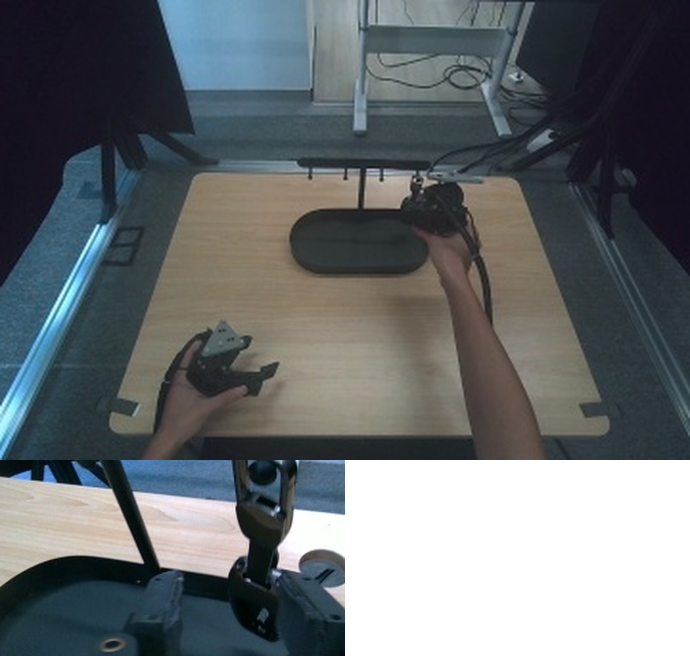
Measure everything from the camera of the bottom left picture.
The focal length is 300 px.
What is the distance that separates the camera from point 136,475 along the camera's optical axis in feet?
5.679

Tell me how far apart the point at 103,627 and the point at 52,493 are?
0.258 m

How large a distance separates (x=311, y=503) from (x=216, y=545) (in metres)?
1.209

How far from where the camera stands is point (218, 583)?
26.3 centimetres

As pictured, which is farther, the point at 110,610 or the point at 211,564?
the point at 211,564

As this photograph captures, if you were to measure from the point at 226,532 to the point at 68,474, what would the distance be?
128.8cm

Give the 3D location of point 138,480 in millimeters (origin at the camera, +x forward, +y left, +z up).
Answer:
(1699, 178, 427)

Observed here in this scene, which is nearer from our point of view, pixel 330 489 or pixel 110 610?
pixel 110 610

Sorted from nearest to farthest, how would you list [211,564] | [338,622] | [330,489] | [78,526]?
1. [338,622]
2. [211,564]
3. [78,526]
4. [330,489]

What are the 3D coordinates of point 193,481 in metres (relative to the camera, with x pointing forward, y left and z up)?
(1.610, -0.118, 0.406)

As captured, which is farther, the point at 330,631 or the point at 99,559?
the point at 99,559

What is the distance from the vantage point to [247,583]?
185 mm

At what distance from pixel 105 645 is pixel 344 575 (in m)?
0.282

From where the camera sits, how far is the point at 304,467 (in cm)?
152.9

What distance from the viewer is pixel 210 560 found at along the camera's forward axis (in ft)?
1.041

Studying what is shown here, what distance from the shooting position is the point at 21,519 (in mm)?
423

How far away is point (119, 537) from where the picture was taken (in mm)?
367

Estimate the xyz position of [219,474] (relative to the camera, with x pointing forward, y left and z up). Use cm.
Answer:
(161.2, -25.8, 44.7)

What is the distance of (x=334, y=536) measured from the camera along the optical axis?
0.308 m

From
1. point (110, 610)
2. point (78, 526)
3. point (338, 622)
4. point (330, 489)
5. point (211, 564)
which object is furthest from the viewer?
point (330, 489)

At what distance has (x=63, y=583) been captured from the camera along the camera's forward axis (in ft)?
1.056

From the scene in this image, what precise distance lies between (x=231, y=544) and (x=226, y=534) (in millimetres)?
17
